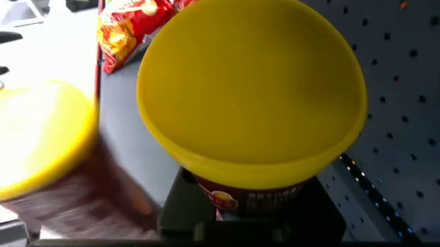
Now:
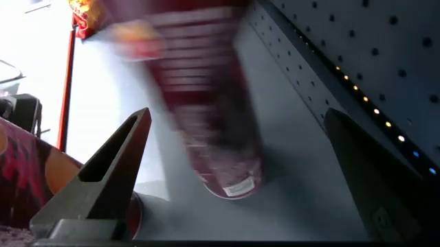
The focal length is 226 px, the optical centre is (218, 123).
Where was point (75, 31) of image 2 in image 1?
[101, 65]
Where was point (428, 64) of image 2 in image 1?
[371, 129]
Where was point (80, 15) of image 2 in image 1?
[110, 54]
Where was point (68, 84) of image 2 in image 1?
[96, 112]
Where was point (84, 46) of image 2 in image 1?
[109, 80]
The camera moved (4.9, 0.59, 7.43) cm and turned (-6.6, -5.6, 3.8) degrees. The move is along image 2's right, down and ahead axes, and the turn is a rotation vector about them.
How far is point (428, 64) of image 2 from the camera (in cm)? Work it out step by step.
Match in image 1: (371, 129)
Lens distortion: small
With the camera's turn undone = (371, 129) rotated by (6.6, 5.6, -3.8) degrees = (406, 91)
Shift in y = 91 - 64 = 27 px
Pixels from centre = 91 - 123 = -32 px
Depth = (focal length * move down - pixels from centre * move ahead) / shift = (226 * 0.59 - (-32) * 7.43) / 27 = (133.34 - (-237.76)) / 27 = 371.1 / 27 = 13.7 cm
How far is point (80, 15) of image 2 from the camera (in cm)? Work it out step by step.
Match in image 1: (110, 54)
Lens distortion: small
With the camera's turn undone = (110, 54) rotated by (6.6, 5.6, -3.8) degrees = (127, 35)
Shift in x = 127 - 80 = 47 px
Pixels from centre = 127 - 218 = -91 px
Depth = (focal length * move right - pixels from centre * move ahead) / shift = (226 * 4.9 - (-91) * 7.43) / 47 = (1107.4 - (-676.13)) / 47 = 1783.53 / 47 = 37.9 cm
